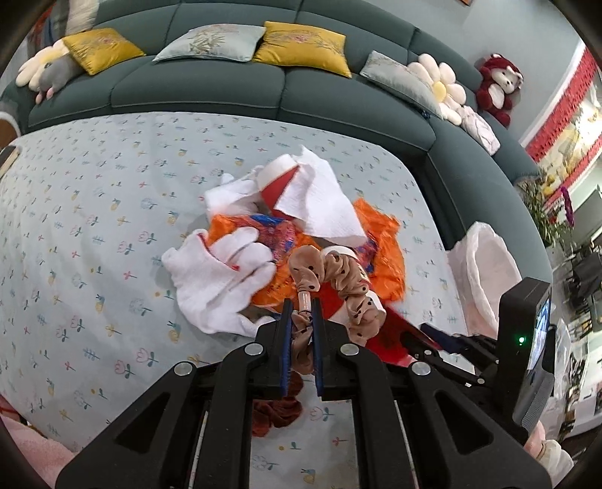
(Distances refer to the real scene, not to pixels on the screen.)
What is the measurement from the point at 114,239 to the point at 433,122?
128.9 cm

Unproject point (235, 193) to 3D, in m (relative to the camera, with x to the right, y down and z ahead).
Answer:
(-0.073, -0.056, 0.243)

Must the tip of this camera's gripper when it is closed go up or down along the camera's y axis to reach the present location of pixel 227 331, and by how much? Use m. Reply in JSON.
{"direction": "down", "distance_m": 0.042}

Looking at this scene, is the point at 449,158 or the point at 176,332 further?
the point at 449,158

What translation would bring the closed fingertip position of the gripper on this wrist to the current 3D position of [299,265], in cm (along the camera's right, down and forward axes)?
(-0.1, -2.2, 0.8)

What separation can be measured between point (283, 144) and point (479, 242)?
45.6 centimetres

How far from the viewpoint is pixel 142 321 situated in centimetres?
17.9

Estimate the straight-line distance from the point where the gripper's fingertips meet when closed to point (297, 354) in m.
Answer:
0.029

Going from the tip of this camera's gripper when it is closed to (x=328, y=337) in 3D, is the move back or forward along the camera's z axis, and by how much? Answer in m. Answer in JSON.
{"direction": "back", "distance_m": 0.041}

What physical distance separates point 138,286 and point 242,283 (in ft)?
0.383

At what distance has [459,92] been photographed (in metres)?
1.024

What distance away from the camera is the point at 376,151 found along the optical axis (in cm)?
45.5

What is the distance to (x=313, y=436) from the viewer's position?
165 mm

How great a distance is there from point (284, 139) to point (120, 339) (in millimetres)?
389

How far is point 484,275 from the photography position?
44.6cm

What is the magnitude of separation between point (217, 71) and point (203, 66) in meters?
0.077

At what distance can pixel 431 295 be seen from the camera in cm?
28.9

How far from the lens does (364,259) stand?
10.52 inches

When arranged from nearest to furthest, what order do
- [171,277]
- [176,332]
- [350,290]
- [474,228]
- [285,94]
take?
[350,290] → [176,332] → [171,277] → [474,228] → [285,94]

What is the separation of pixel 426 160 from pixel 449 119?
0.538 metres

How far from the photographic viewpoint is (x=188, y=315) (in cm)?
18.2

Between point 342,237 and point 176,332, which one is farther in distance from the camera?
point 342,237

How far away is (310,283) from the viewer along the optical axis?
5.31 inches

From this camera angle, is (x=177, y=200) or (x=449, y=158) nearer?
(x=177, y=200)

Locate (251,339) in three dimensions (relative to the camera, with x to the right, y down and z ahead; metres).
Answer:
(-0.048, 0.090, 0.205)

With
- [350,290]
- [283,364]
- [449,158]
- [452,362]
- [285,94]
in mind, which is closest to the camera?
[283,364]

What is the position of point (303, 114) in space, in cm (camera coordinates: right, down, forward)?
(0.7, -46.8, 74.0)
